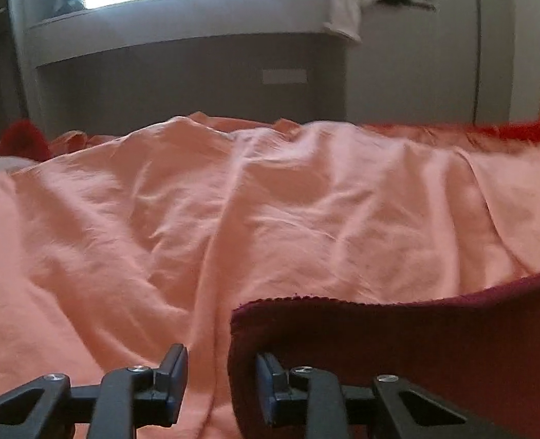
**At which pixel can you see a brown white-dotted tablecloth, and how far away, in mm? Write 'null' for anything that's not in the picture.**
null

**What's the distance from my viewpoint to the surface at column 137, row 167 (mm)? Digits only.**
506

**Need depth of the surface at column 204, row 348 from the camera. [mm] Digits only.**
274

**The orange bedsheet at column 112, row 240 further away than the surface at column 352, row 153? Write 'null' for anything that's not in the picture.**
No.

